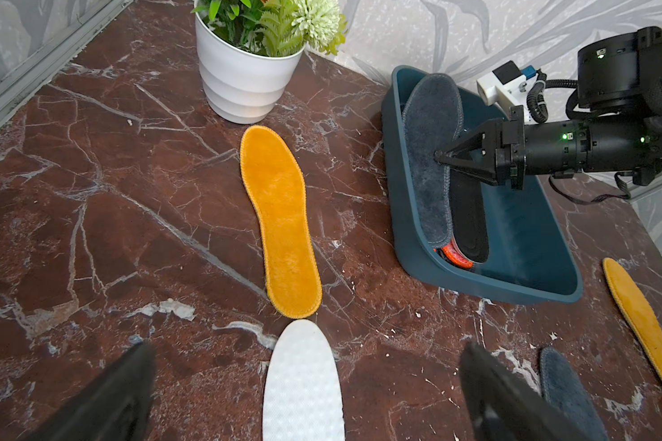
Calculate the gripper-frame translation, excluding approach, that aligns the gripper with the plant pot at pixel (249,77). (in cm) Use a full sentence.
For a straight-on approach to the plant pot at pixel (249,77), shift the end effector 6.7 centimetres left and 4.2 centimetres up.
What is the remaining forward travel for the fingers to reach the grey felt insole at pixel (428,146) (cm)? Use a full sentence.
The approach depth from the fingertips to the grey felt insole at pixel (428,146) is about 35.2 centimetres.
If I wanted my jaws lined up with the storage box at pixel (486,281), how far would I slide sideways (cm)? Use a full sentence.
Lining my fingers up with the storage box at pixel (486,281) takes a sideways move of 18.8 centimetres right.
I'd like the distance from the camera to the black insole at pixel (469,211). (in cm) Use a full sentence.
The camera is separated from the black insole at pixel (469,211) by 43.3 centimetres.
How far must I translate sideways so my jaws align with the black insole at pixel (469,211) (cm)? Use a full sentence.
Laterally, the black insole at pixel (469,211) lies away from the gripper tips by 23.0 centimetres right.
How far should the hand move laterally to line up with the grey felt insole at pixel (428,146) (cm)? Use a full sentence.
Seen from the wrist camera, the grey felt insole at pixel (428,146) is offset from the fingertips by 17.2 centimetres right.
How far does the arm still need to advance before the fingertips are even with the storage box at pixel (486,281) (cm)? Use a full sentence.
Measured along the approach axis, the fingertips are short of the storage box at pixel (486,281) by 18.2 centimetres.
